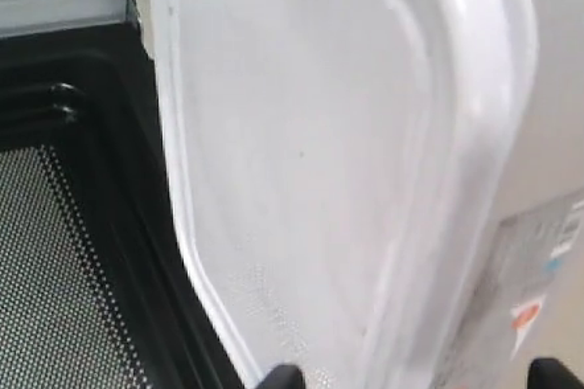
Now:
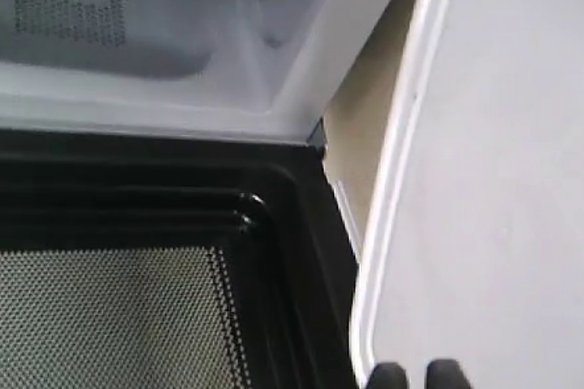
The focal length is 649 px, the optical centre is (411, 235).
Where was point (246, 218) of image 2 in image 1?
[67, 109]
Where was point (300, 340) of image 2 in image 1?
[142, 214]
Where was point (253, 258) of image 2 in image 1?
[83, 147]
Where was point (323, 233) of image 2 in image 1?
[146, 109]
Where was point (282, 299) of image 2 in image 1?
[119, 180]
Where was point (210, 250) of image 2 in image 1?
[40, 148]
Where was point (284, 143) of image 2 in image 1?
[92, 25]
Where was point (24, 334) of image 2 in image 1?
out of view
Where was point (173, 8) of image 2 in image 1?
out of view
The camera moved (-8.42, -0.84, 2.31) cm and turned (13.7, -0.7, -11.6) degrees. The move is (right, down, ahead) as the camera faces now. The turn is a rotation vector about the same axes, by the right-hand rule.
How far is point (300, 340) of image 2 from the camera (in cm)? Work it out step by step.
Same point in image 1: (142, 214)
Lens distortion: small
Without the rotation = (142, 214) rotated by (-13.7, 0.7, 11.6) degrees = (142, 316)
Parallax in x = 142 - 300 = -158 px
Pixels from centre = 142 - 411 = -269 px
Depth = (focal length · move right - pixels from centre · move ahead) / parallax = (649 · (-8.42) - (-269) · 2.31) / (-158) = (-5464.58 - (-621.39)) / (-158) = -4843.19 / (-158) = 30.7 cm
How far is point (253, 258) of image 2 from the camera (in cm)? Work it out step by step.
Same point in image 1: (83, 147)
Lens distortion: small
Without the rotation = (83, 147) rotated by (-13.7, 0.7, 11.6) degrees = (106, 240)
Parallax in x = 106 - 253 = -147 px
Pixels from centre = 106 - 411 = -305 px
Depth = (focal length · move right - pixels from centre · move ahead) / parallax = (649 · (-8.42) - (-305) · 2.31) / (-147) = (-5464.58 - (-704.55)) / (-147) = -4760.03 / (-147) = 32.4 cm
